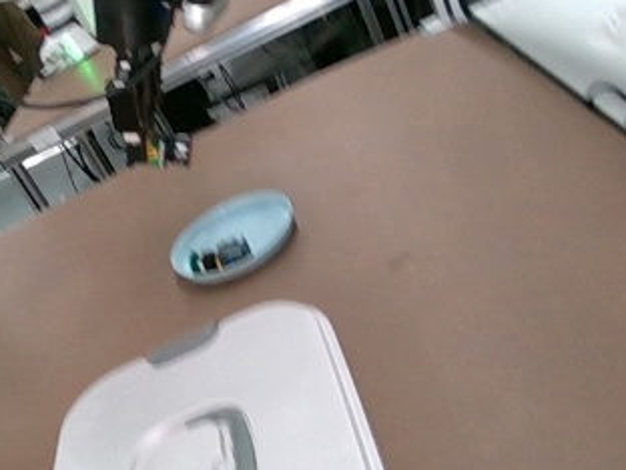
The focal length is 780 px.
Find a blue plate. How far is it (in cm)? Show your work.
Pixel: (237, 236)
Edges: (173, 268), (292, 209)
Size in pixels = √((292 − 173)² + (268 − 209)²) = 133 px
True size ≈ 18.3 cm
Distance from the camera = focal length × true size ÷ size in pixels = 780 × 18.3 ÷ 133 = 107.3 cm
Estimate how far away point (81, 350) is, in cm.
105.1
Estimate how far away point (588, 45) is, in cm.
110.2
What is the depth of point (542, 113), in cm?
100.4
